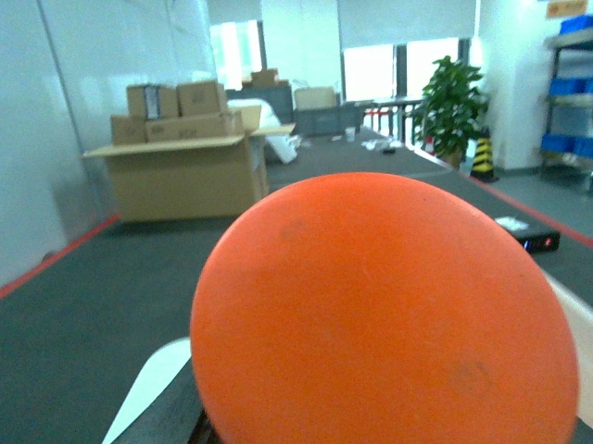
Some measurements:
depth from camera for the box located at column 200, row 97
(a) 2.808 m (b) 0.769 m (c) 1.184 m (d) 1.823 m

c

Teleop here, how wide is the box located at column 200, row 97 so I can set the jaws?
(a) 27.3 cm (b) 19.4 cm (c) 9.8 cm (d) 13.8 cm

c

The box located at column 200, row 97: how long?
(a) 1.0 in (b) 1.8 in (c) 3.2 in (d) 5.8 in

d

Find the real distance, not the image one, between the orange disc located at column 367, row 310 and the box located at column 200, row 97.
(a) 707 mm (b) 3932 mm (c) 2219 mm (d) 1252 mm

d

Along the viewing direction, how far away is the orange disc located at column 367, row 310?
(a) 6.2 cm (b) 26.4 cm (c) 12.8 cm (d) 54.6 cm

a

